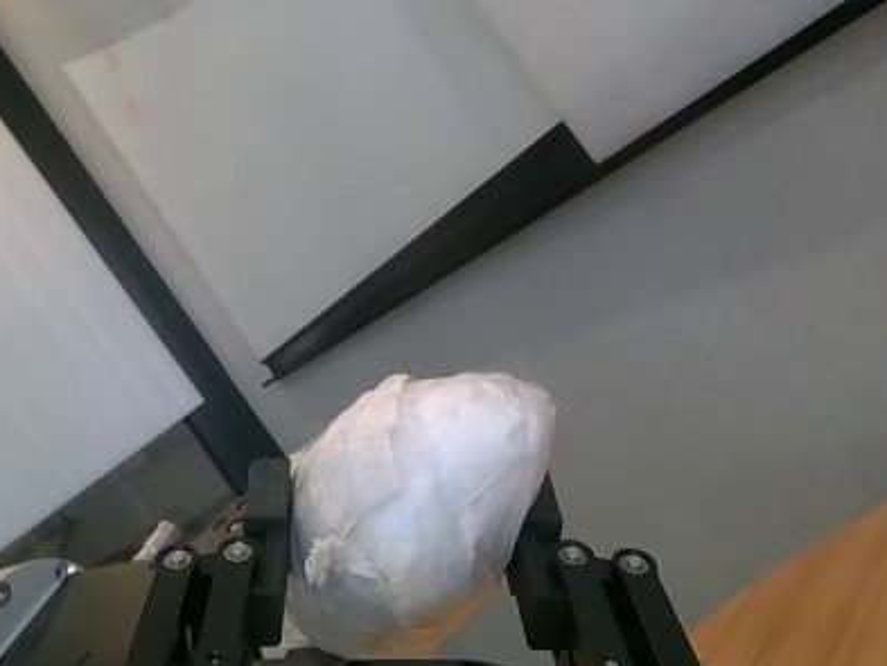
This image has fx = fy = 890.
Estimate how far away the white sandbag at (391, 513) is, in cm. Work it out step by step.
Actual span ≈ 4.0 cm
Endpoints: (294, 509), (522, 519)
Apparent span = √((522 − 294)² + (519 − 509)²) = 228 px
Distance = focal length × actual span / apparent span = 890 × 4.0 / 228 = 15.6 cm
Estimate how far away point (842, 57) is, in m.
0.501
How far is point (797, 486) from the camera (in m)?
0.747
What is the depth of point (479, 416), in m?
0.153
